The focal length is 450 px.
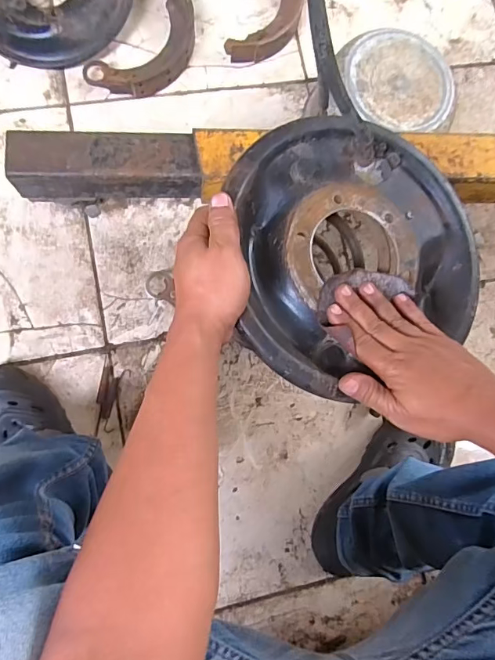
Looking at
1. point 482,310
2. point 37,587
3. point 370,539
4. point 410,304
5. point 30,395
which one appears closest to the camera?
point 37,587

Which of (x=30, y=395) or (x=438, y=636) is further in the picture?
(x=30, y=395)

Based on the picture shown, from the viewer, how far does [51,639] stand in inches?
8.88

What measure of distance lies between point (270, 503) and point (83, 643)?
47.9cm

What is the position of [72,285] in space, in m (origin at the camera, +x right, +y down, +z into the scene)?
(-0.267, -0.068, 0.695)

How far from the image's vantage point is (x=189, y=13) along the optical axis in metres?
0.74

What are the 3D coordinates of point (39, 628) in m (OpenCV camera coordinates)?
(-0.109, 0.156, 0.234)

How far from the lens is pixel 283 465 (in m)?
0.69

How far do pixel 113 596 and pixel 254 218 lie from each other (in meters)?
0.32

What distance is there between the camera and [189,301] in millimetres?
348

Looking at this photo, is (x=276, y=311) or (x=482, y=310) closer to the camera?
(x=276, y=311)

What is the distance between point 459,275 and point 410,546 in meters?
0.31

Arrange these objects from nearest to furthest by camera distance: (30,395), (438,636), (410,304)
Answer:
(438,636), (410,304), (30,395)

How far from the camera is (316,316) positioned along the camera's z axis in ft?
1.36

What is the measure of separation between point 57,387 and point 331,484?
0.44m

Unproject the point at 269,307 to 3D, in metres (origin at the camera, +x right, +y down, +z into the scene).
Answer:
(0.020, -0.020, 0.407)

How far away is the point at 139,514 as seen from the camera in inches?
10.07

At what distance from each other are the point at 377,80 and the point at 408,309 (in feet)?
1.39

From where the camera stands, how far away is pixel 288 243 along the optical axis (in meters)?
0.41

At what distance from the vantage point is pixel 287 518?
2.203ft

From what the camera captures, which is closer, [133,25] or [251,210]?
[251,210]

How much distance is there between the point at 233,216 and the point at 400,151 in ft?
0.66

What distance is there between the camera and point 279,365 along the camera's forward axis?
0.38 metres
